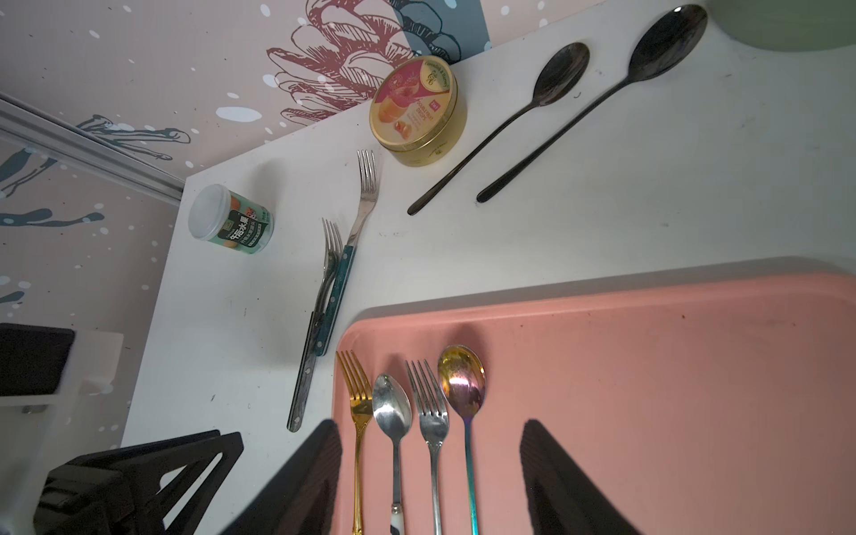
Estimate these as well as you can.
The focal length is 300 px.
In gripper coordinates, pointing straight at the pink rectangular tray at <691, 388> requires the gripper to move down.
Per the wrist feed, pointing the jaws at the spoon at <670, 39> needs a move up.
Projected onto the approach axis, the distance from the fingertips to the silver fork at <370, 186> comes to 29.0 centimeters.
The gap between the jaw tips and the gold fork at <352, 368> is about 20.4 centimeters.
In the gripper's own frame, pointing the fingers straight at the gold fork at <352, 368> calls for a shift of 7.3 centimeters to the left and 12.0 centimeters down.
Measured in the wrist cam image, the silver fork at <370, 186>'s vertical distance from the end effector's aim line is 0.7 centimeters up.
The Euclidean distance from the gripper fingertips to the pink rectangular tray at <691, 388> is 19.4 centimeters.
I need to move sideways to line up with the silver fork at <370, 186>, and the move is 7.1 centimeters to the left.
